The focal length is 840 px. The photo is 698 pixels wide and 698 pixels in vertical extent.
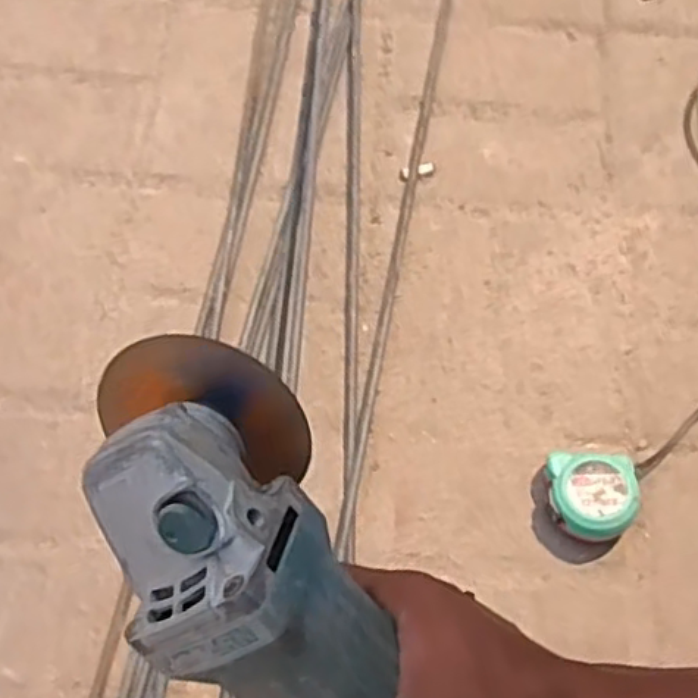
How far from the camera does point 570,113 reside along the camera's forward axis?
80.1 centimetres

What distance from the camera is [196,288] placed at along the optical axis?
720 millimetres

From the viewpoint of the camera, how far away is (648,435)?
2.145 ft

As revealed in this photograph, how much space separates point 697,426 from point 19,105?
0.66m

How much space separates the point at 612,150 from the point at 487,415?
29.0 centimetres

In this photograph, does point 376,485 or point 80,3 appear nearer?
point 376,485

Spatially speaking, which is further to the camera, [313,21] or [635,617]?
[313,21]

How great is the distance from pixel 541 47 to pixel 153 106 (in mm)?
374

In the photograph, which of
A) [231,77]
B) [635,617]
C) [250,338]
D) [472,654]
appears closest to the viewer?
[472,654]

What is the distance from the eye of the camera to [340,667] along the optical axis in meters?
0.30

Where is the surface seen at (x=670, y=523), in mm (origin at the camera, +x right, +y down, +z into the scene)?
(249, 135, 628)

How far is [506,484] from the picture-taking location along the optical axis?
2.109ft

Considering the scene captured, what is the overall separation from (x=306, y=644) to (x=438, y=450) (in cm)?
36.9

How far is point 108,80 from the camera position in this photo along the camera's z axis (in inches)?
32.10

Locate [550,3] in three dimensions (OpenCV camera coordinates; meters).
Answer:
(0.203, -0.343, 0.862)

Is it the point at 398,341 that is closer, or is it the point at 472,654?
the point at 472,654

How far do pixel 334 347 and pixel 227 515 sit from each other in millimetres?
411

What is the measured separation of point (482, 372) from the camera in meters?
0.69

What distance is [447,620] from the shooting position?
0.32m

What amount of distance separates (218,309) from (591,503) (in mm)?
334

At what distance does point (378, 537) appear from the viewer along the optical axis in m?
0.63

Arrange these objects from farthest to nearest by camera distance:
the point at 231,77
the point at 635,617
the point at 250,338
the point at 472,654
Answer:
the point at 231,77, the point at 250,338, the point at 635,617, the point at 472,654

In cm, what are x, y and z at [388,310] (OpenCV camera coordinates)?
(3.4, -3.1, 71.1)
